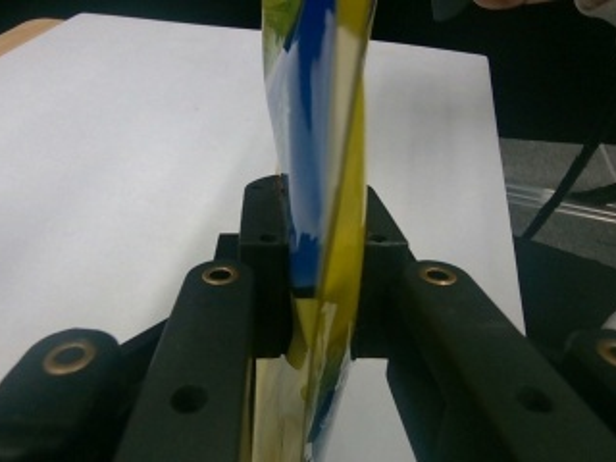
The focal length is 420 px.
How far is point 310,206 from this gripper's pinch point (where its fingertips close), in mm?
33

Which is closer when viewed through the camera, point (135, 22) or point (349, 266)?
point (349, 266)

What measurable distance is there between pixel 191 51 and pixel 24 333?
36.7 centimetres

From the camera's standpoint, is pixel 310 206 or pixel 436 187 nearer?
pixel 310 206

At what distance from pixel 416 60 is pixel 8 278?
43.8 cm

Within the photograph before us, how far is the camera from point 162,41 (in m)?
0.484

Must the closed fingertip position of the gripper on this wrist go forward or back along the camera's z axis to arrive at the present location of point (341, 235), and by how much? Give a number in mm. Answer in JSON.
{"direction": "back", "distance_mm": 35}

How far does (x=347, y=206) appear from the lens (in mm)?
72

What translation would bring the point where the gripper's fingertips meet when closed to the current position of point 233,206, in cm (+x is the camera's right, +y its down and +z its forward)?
(-4.8, -1.2, 17.4)

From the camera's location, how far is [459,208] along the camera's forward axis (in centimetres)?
29.3

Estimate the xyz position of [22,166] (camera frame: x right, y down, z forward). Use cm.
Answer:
(-21.9, -4.9, 30.3)

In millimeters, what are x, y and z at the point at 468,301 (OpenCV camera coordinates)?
(27, 12, 73)

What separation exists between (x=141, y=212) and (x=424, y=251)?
18.5 cm

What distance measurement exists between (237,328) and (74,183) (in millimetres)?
282

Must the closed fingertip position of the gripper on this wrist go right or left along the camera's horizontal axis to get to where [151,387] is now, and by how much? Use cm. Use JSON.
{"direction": "left", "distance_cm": 1.8}

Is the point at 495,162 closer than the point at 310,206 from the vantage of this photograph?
No

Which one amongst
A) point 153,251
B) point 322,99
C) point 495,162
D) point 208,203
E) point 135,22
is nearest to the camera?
point 322,99

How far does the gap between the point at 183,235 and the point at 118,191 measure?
0.070m

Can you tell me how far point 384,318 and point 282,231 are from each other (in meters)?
0.028

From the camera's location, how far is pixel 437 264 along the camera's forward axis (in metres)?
0.084

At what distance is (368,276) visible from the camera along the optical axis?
3.31 inches

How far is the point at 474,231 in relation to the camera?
27.7 cm

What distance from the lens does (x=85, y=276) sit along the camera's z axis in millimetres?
233

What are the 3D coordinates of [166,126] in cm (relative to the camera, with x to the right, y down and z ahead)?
(-12.2, -9.0, 35.2)

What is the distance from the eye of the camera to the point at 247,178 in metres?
0.305

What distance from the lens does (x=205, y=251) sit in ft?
0.825

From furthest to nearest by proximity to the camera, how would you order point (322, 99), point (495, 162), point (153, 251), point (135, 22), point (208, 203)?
point (135, 22), point (495, 162), point (208, 203), point (153, 251), point (322, 99)
